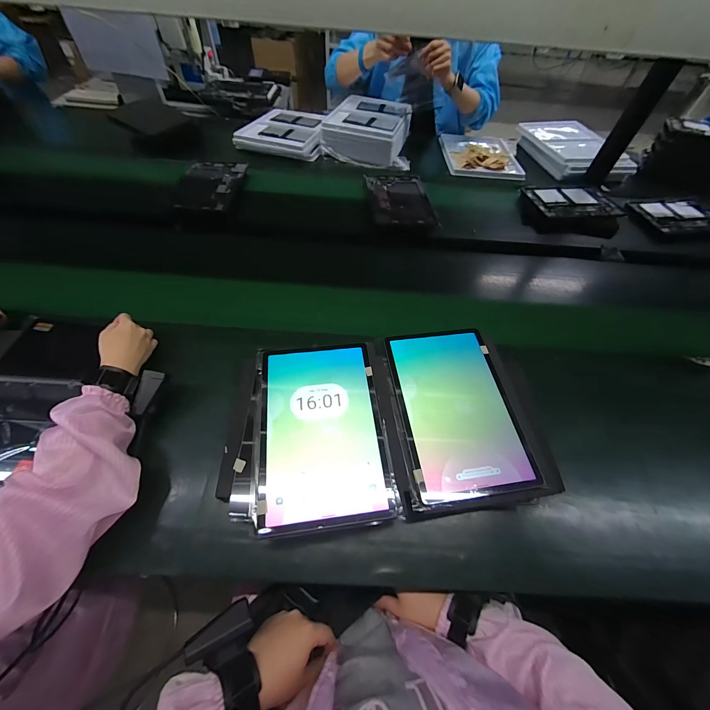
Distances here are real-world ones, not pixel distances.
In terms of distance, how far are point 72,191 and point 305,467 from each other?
142.9 cm

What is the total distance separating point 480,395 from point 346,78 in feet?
4.180

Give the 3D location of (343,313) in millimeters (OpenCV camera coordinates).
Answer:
(-24, -90, 660)

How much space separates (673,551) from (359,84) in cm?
162.3

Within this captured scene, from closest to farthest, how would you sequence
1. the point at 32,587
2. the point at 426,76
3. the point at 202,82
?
the point at 32,587 < the point at 426,76 < the point at 202,82

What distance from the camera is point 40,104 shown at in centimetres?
127.1

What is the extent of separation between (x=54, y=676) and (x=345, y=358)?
2.361 ft

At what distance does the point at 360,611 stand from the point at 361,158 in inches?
46.29

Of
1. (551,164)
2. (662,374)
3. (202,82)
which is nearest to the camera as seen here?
(662,374)

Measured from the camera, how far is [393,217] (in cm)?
79.7

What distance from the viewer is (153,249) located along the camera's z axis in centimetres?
132.4

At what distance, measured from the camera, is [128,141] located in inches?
41.32

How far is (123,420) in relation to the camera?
0.431m

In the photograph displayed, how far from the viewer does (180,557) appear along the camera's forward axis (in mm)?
388

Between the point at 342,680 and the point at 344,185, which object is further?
the point at 344,185

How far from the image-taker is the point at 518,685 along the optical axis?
33.2 centimetres

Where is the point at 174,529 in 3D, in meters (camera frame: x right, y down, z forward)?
(-0.245, 0.236, 0.409)

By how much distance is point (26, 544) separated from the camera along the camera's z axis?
1.033ft

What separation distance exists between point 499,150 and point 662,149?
1.720 feet

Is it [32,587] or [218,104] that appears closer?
[32,587]

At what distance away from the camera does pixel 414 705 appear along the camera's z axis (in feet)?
0.816

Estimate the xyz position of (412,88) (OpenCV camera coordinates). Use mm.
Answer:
(222, -1035, 1175)

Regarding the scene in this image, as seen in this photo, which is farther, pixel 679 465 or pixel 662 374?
pixel 662 374
